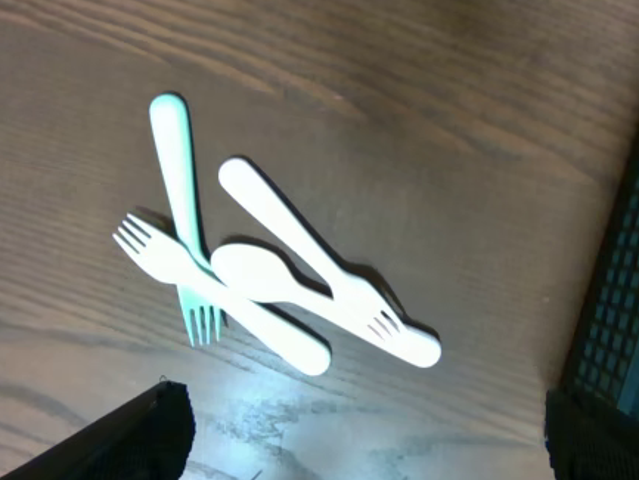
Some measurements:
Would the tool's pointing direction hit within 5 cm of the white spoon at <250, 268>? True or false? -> False.
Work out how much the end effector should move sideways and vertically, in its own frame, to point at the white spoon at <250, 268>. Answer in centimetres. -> left by 7.2, down by 7.9
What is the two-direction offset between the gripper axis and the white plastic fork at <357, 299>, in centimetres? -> left by 0.3, down by 9.5
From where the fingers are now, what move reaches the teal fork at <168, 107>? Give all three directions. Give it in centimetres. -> left by 12.3, up by 1.4, forward by 23.7
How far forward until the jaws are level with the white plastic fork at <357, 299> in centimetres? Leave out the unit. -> 18.5
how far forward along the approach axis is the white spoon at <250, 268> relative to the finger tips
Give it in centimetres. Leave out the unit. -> 19.6
